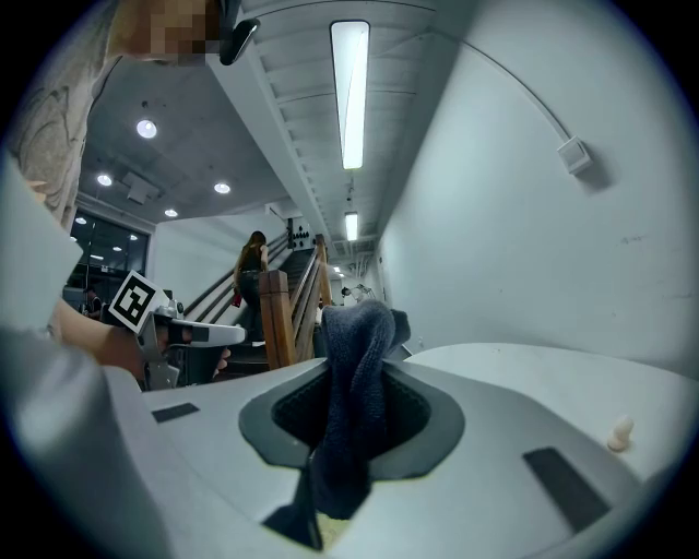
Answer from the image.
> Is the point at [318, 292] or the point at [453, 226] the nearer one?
point at [453, 226]
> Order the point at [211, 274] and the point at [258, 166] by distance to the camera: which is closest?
point at [211, 274]
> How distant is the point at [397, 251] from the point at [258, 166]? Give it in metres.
4.21
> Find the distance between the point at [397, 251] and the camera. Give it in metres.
2.40
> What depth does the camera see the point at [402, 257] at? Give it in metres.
2.18
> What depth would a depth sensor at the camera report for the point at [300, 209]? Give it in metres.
2.26
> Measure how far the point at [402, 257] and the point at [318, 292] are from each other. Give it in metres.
1.52
